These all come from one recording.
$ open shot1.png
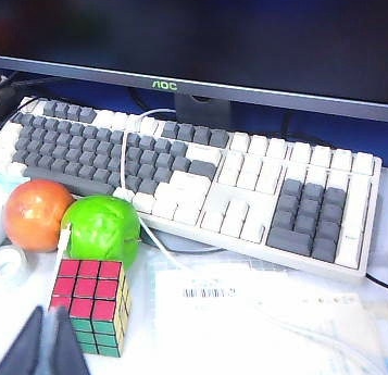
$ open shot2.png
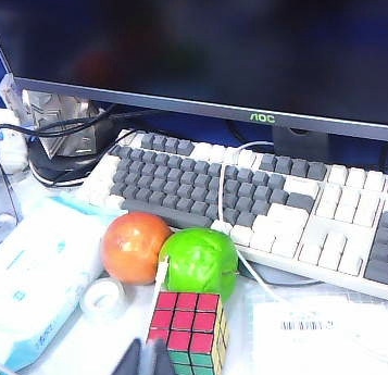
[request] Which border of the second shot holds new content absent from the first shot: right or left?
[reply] Left.
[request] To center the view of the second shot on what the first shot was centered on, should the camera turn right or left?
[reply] Right.
